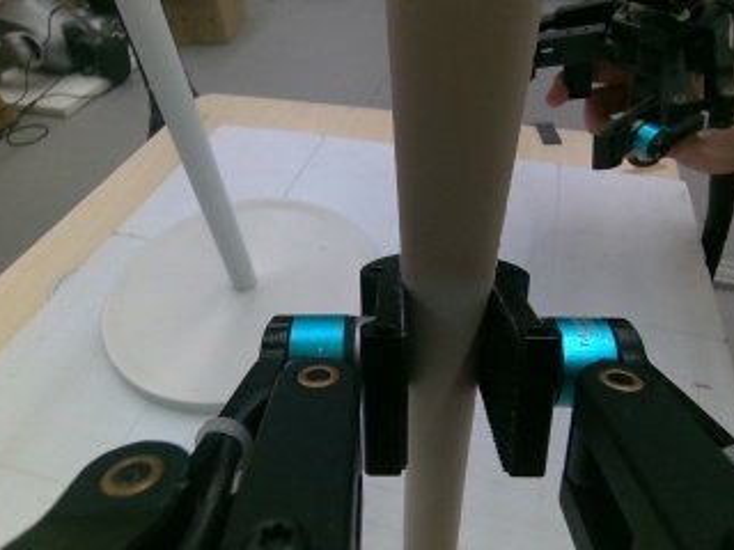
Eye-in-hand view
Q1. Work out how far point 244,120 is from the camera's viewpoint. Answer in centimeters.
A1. 62 centimeters

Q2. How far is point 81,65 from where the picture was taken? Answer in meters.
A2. 2.09 meters

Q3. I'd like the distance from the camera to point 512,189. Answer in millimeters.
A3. 474 millimeters

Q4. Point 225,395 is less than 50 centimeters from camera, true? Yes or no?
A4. yes

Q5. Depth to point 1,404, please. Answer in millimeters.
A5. 343 millimeters

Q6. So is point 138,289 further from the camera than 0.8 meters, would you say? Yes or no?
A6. no

